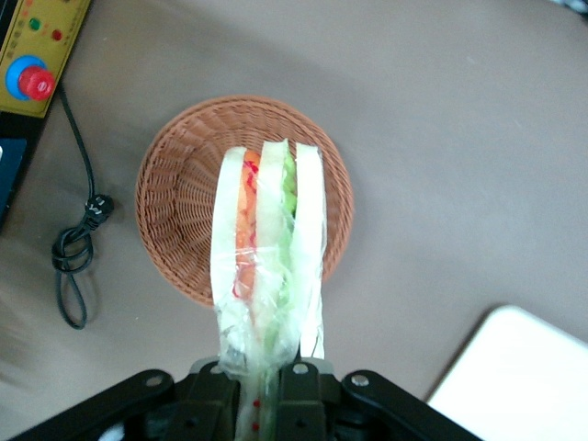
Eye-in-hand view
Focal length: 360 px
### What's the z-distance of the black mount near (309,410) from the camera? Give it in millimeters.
90mm

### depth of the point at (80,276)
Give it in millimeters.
566mm

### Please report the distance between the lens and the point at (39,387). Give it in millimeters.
605mm

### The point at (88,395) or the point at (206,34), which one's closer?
the point at (206,34)

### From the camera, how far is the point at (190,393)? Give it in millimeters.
103mm

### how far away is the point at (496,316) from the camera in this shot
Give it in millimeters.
525mm

